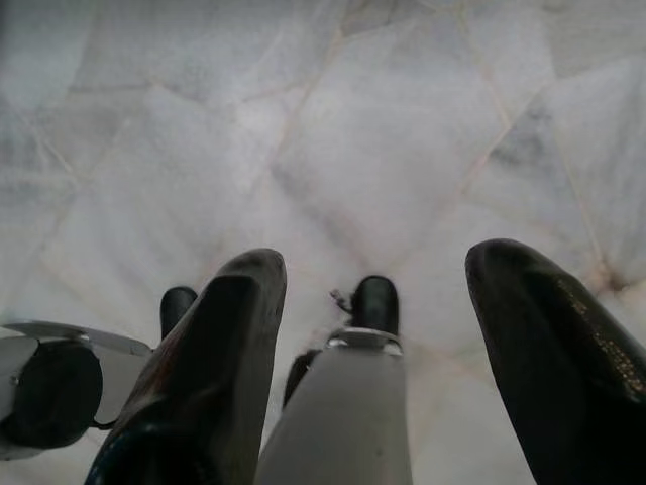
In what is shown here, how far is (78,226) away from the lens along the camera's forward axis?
0.706 metres

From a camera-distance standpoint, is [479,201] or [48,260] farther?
[48,260]

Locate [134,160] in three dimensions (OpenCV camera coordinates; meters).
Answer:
(-0.313, -0.123, 0.688)

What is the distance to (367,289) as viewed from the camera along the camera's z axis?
609 mm

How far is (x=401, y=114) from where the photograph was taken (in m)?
0.614

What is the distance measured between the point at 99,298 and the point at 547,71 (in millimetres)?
790

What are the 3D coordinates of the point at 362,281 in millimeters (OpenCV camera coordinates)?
(63, 72, 622)

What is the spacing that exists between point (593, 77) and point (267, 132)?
47.3 centimetres

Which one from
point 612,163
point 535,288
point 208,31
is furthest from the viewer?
point 208,31

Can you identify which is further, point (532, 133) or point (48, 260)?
point (48, 260)

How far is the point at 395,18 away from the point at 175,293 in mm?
547

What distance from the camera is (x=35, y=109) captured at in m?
0.715

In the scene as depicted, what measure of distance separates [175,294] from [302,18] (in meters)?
0.480

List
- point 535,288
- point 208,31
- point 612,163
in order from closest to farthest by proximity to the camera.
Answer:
point 535,288, point 612,163, point 208,31

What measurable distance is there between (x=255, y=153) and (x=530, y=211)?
0.421 meters

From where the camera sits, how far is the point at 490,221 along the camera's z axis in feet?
1.931

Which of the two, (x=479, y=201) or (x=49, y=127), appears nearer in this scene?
(x=479, y=201)

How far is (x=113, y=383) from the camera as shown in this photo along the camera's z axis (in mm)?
369

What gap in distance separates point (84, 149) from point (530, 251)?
77.6 cm

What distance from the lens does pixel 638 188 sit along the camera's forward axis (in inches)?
22.14

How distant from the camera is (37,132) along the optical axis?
715 mm

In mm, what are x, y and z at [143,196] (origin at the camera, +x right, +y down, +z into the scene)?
(-297, -62, 687)

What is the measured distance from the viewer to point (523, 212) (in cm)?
58.2
